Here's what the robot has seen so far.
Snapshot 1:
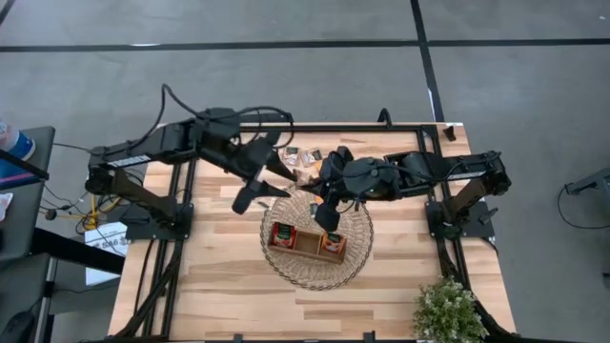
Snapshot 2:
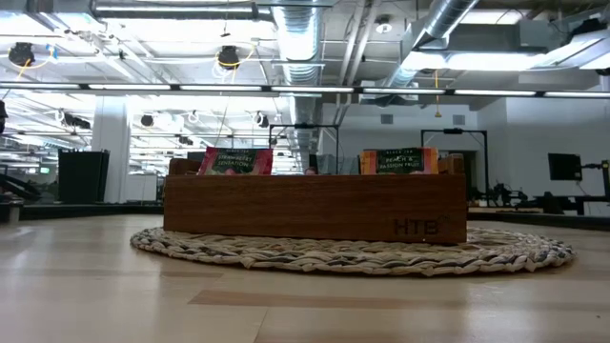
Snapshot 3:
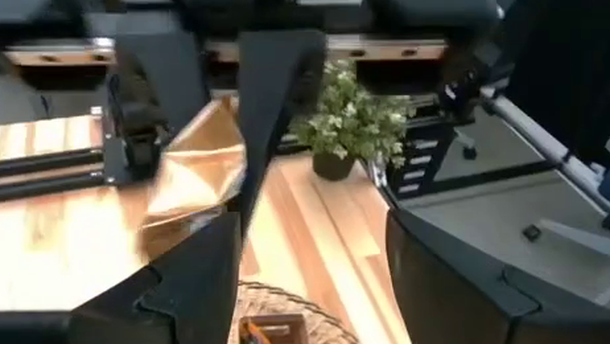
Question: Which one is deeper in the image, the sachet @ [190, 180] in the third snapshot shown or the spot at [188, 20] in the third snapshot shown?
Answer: The spot at [188, 20] in the third snapshot shown, it's more distant.

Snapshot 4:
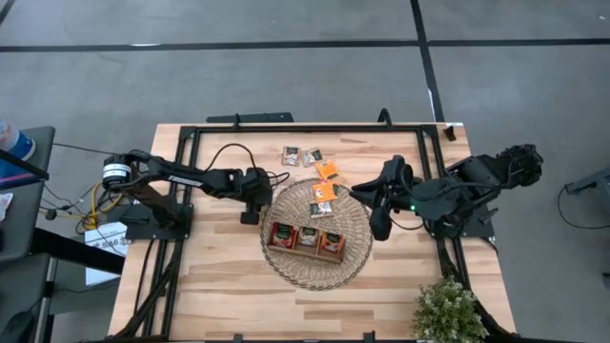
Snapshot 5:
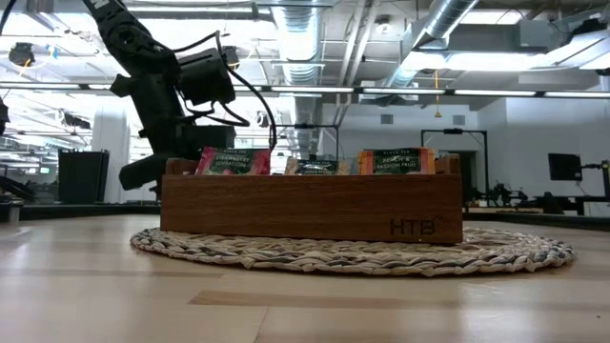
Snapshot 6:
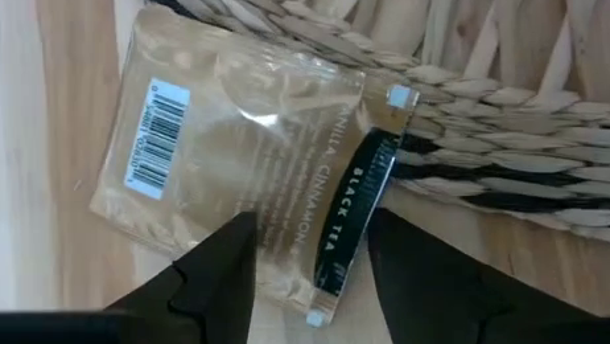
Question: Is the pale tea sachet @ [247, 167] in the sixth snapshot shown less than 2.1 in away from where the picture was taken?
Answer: No.

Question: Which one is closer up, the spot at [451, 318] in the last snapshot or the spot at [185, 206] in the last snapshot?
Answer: The closer one is the spot at [451, 318] in the last snapshot.

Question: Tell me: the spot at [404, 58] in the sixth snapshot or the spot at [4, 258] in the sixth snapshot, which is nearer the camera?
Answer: The closer one is the spot at [404, 58] in the sixth snapshot.

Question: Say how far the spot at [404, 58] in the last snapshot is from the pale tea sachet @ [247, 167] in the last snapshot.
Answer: About 1.8 in.

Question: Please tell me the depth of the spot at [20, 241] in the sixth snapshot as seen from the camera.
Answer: It's 5.0 in away.

